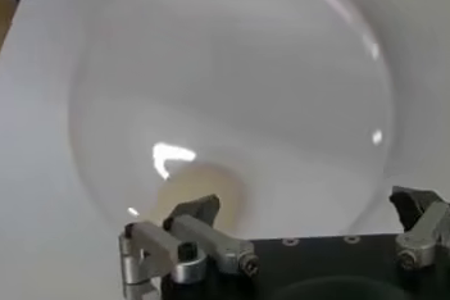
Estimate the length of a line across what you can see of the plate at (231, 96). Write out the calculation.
True span: about 31.4 cm
Edge pixels: (75, 83), (391, 101)
Span in the image = sqrt((391 - 75)^2 + (101 - 83)^2) = 317 px
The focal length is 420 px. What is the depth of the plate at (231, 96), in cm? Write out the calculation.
Depth = focal length * true span / span in the image = 420 * 31.4 / 317 = 41.6 cm
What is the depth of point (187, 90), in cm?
41.9
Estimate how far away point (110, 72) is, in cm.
40.9
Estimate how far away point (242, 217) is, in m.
0.424
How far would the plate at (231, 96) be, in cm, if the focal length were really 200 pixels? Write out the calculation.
Depth = focal length * true span / span in the image = 200 * 31.4 / 317 = 19.8 cm
